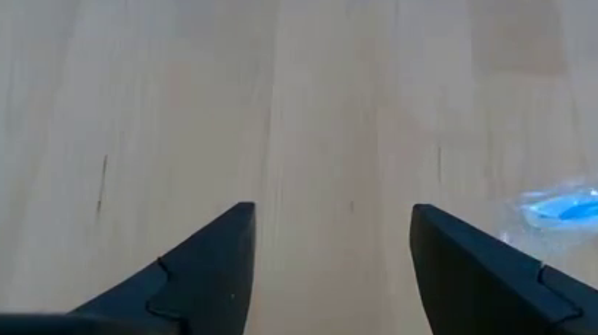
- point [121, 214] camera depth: 186 mm
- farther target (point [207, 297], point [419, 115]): point [419, 115]
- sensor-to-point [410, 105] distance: 212 mm
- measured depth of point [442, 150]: 207 mm
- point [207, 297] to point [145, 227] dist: 127 mm
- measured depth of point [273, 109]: 206 mm
